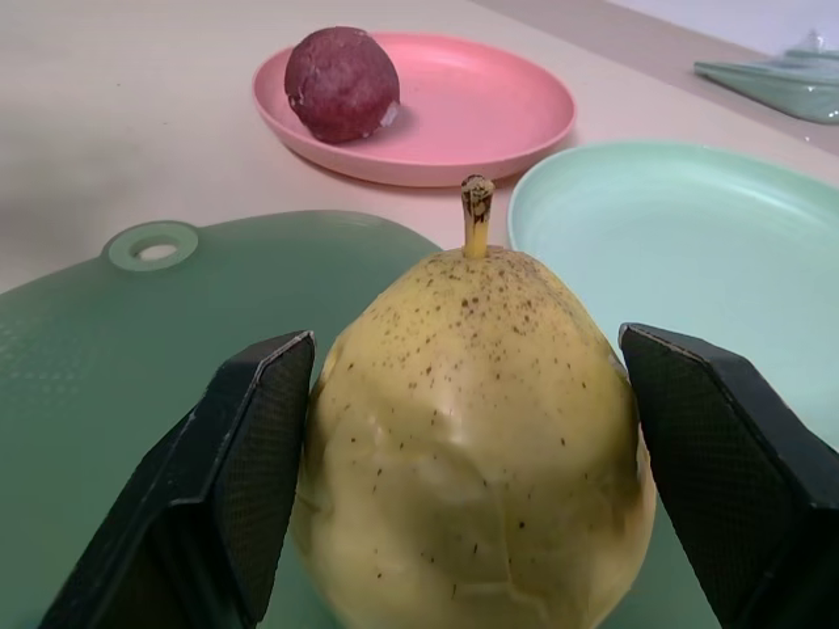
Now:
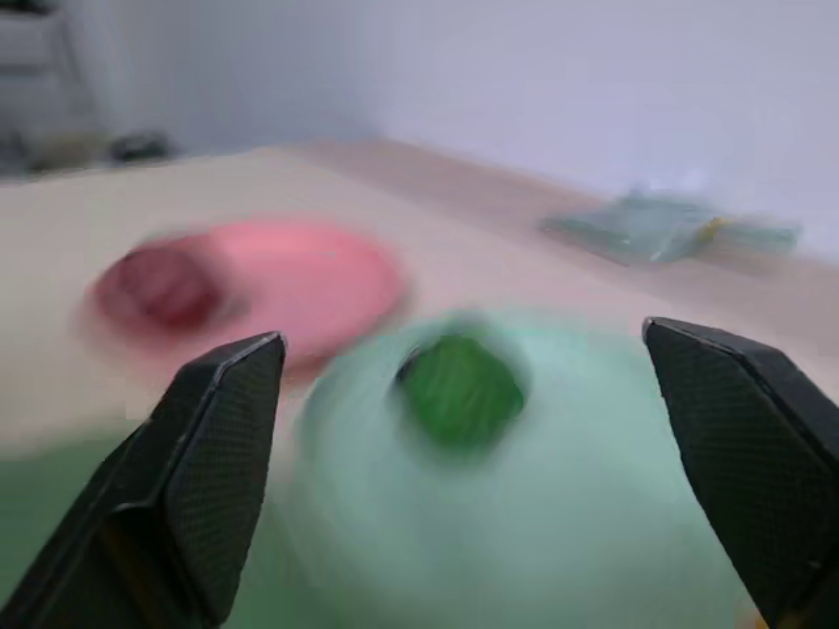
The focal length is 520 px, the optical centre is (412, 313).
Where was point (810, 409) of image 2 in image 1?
on the gripper
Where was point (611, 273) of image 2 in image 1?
[783, 125]
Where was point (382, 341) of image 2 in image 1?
[561, 164]
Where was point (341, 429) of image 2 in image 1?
[537, 241]
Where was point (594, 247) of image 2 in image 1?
[759, 97]
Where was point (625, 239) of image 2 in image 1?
[799, 89]
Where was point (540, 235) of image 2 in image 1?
[696, 81]
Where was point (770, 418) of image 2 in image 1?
on the gripper
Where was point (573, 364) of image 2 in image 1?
[764, 206]
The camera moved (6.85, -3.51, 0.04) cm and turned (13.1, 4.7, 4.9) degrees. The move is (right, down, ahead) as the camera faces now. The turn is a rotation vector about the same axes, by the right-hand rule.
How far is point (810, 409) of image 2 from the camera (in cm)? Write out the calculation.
In image 1: it moves with the camera, so can't triangulate
Estimated depth ≈ 6.4 cm
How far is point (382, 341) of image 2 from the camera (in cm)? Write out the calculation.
In image 1: (561, 164)
Lens distortion: small
Without the rotation = (561, 164) rotated by (-13.1, -4.7, -4.9) degrees = (503, 279)
Disparity in x = 503 − 382 = 121 px
Pixels from centre = 503 − 412 = 91 px
Depth = (focal length × move right − pixels from centre × move ahead) / disparity = (520 × 6.85 − 91 × 0.04) / 121 = (3562 − 3.64) / 121 = 3558.36 / 121 = 29.4 cm
